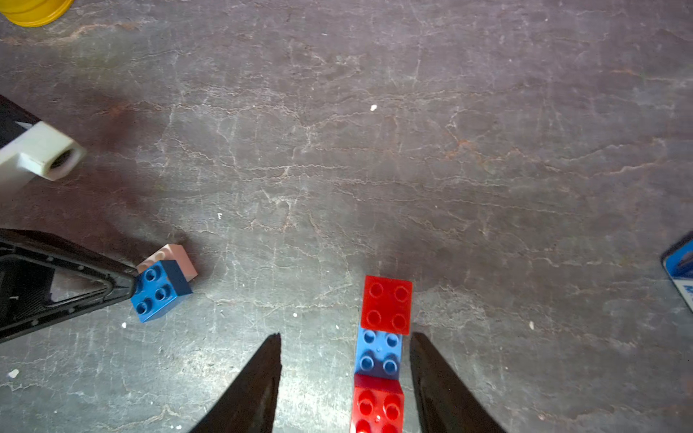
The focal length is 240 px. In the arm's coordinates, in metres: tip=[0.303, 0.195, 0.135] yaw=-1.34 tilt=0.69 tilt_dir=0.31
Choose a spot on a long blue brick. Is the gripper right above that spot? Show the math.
Long blue brick: pixel (378, 354)
Going straight down, the gripper lands at: (351, 307)
Error right in the picture ≈ 0.020 m
Error up in the picture ≈ -0.024 m
Picture right, in the arm's axes = (cos(yaw), sin(yaw)) = (cos(-1.34), sin(-1.34)) = (0.229, -0.973)
Picture up, in the arm's axes = (-sin(yaw), cos(yaw)) = (0.973, 0.229)
Move = error right × picture right + error up × picture up = 0.020 × (0.229, -0.973) + (-0.024) × (0.973, 0.229) = (-0.019, -0.025) m
Goal = tip + move = (0.303, 0.195) + (-0.019, -0.025) = (0.284, 0.170) m
Length of the move = √((-0.019)² + (-0.025)²) = 0.031 m
Lined up (within 0.02 m)? 0.031 ≥ 0.02, so no
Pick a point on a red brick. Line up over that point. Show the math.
Red brick: pixel (386, 304)
Going straight down, the gripper lands at: (351, 307)
Error right in the picture ≈ 0.024 m
Error up in the picture ≈ 0.009 m
Picture right, in the arm's axes = (cos(yaw), sin(yaw)) = (cos(-1.34), sin(-1.34)) = (0.229, -0.973)
Picture up, in the arm's axes = (-sin(yaw), cos(yaw)) = (0.973, 0.229)
Move = error right × picture right + error up × picture up = 0.024 × (0.229, -0.973) + 0.009 × (0.973, 0.229) = (0.014, -0.021) m
Goal = tip + move = (0.303, 0.195) + (0.014, -0.021) = (0.317, 0.174) m
Length of the move = √(0.014² + (-0.021)²) = 0.025 m
Already lined up (within 0.02 m)? 0.025 ≥ 0.02, so no
